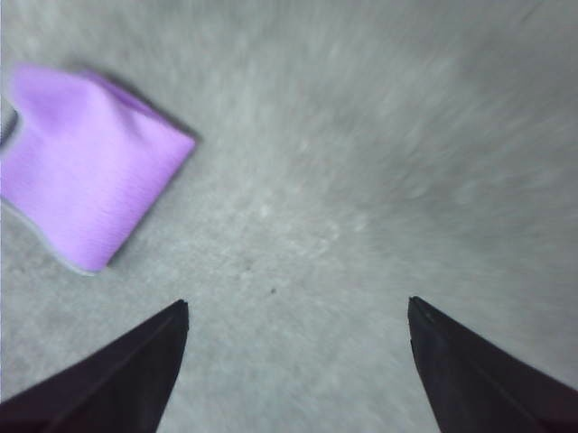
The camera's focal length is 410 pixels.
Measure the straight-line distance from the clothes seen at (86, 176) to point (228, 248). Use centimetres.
About 12.2cm
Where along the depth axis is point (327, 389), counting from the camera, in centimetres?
About 26.4cm
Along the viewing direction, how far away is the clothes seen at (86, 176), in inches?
About 12.0in
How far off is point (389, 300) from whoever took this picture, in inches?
About 10.3in
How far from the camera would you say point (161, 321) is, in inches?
About 4.2in
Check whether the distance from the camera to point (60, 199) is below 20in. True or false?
True
